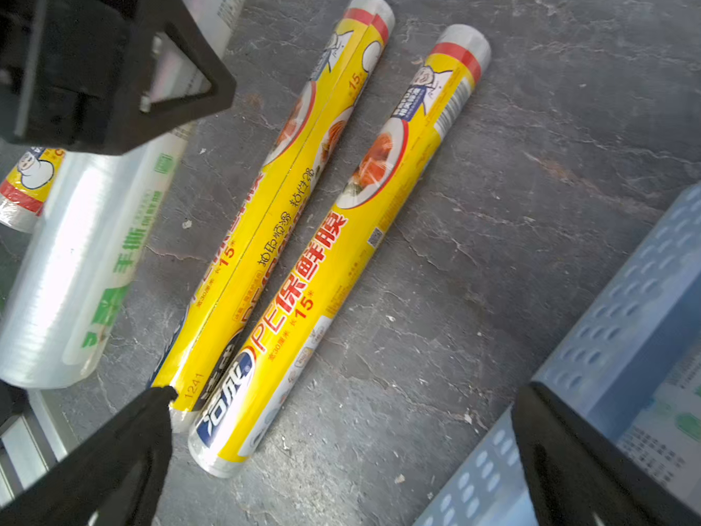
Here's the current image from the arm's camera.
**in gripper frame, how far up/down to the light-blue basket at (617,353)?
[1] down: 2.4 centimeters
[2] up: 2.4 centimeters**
1

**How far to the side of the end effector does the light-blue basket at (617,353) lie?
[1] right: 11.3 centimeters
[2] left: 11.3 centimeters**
1

